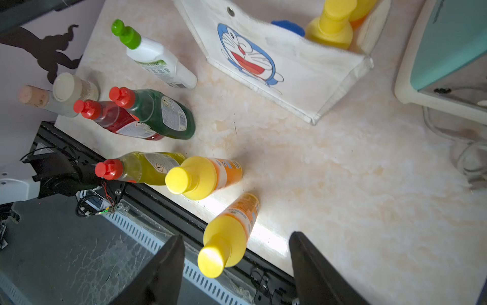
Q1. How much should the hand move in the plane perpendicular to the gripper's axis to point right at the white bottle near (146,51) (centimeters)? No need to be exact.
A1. left: 17 and up: 9

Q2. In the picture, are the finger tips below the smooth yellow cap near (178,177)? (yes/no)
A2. Yes.

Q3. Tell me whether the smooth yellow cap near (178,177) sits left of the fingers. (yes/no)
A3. Yes.

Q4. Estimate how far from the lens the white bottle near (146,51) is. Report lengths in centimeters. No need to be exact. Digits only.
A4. 32

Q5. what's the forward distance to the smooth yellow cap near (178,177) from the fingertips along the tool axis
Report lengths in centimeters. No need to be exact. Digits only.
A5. 9

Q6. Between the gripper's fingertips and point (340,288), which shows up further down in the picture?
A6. Point (340,288).

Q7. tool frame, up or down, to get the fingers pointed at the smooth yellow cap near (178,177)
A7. down

